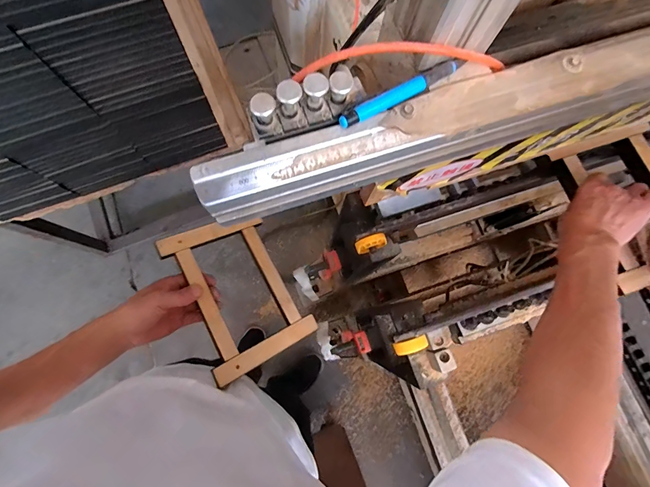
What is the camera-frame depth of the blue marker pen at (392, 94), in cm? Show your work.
Edges: (339, 124), (460, 63)
True size across the line of sight ≈ 10.9 cm
Size in pixels = √((460 - 339)² + (124 - 63)²) = 136 px
Focal length ≈ 350 px
Depth = focal length × true size / size in pixels = 350 × 10.9 / 136 = 28.1 cm
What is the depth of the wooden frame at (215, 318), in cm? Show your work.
Edges: (205, 225), (266, 362)
True size across the line of sight ≈ 23.6 cm
Size in pixels = √((266 - 205)² + (362 - 225)²) = 150 px
Depth = focal length × true size / size in pixels = 350 × 23.6 / 150 = 55.1 cm
